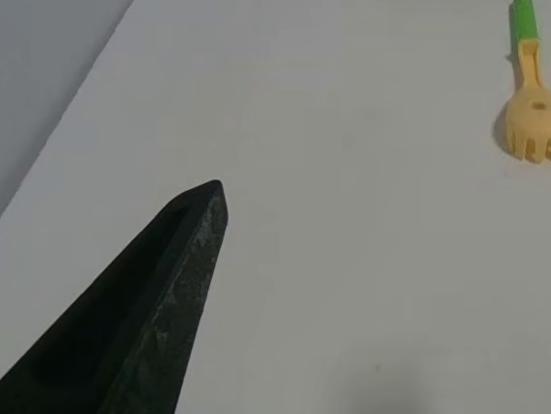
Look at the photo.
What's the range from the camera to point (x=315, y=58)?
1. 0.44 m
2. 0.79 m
1
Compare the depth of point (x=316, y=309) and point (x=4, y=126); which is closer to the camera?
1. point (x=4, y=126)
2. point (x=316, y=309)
2
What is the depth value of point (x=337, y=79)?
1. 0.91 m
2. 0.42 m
2
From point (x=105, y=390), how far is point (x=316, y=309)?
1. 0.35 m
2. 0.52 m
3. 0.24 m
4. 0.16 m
3
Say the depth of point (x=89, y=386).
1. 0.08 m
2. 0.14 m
1
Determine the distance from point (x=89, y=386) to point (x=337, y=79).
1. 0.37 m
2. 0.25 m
1
